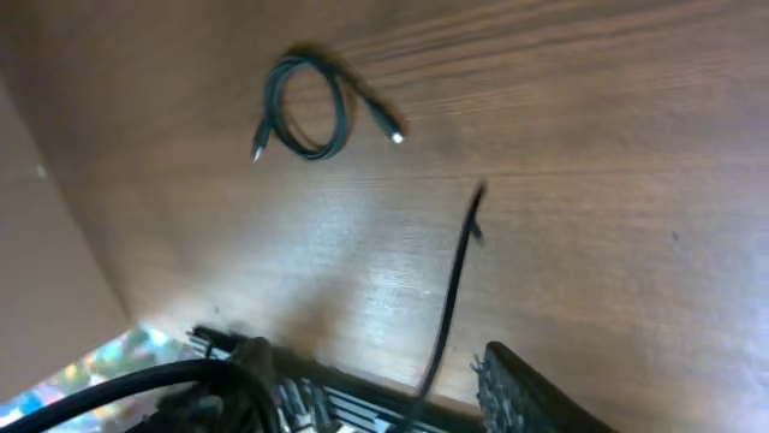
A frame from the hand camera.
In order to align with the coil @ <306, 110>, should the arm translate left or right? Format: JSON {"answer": "left"}
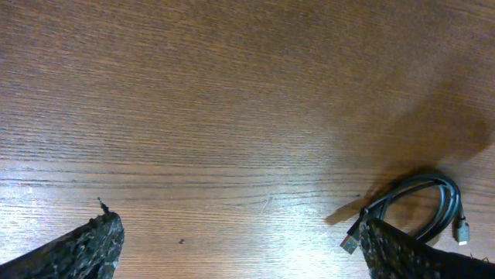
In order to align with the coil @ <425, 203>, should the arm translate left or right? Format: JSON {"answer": "right"}
